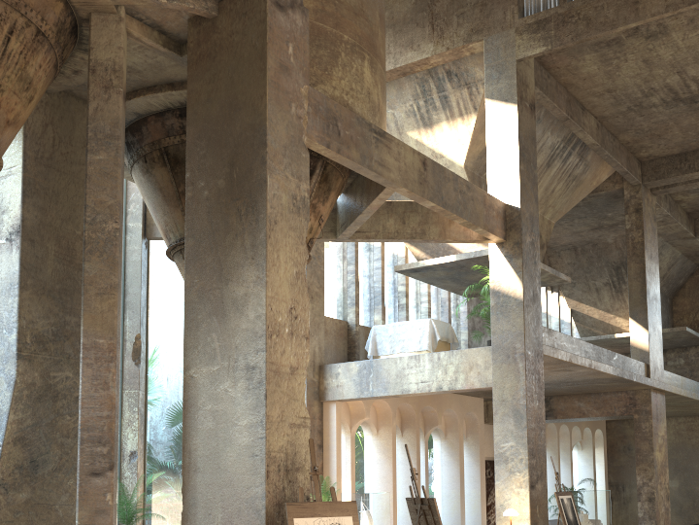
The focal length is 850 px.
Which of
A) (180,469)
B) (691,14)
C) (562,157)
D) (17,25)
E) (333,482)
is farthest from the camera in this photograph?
(180,469)

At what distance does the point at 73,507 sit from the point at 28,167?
13.2 feet

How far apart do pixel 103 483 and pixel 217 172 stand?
3167 millimetres

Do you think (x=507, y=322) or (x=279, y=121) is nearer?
(x=279, y=121)

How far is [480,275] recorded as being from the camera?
18.5 meters

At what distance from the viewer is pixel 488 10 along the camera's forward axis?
15525 mm

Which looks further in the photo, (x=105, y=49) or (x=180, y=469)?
(x=180, y=469)

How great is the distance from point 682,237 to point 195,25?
64.1ft

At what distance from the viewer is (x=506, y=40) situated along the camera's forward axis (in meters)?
15.2

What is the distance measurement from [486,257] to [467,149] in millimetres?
2106

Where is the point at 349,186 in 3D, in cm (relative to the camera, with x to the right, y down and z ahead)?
(2, -116, 1364)

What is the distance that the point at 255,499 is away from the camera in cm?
752

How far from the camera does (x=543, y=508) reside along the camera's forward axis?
44.0 ft

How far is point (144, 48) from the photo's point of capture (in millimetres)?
9913

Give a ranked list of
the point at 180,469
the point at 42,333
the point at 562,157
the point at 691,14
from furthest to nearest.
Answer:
1. the point at 180,469
2. the point at 562,157
3. the point at 691,14
4. the point at 42,333

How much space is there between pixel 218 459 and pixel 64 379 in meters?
3.13

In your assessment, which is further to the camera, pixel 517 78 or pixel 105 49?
pixel 517 78

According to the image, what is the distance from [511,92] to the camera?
14.9 meters

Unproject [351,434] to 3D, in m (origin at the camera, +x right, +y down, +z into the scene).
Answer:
(0.04, 3.50, 17.24)

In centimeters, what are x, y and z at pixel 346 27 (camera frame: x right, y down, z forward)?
(-3, -295, 1151)

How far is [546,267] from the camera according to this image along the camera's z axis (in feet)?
59.4

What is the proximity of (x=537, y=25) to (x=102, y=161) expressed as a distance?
883 centimetres

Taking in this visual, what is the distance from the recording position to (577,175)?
784 inches
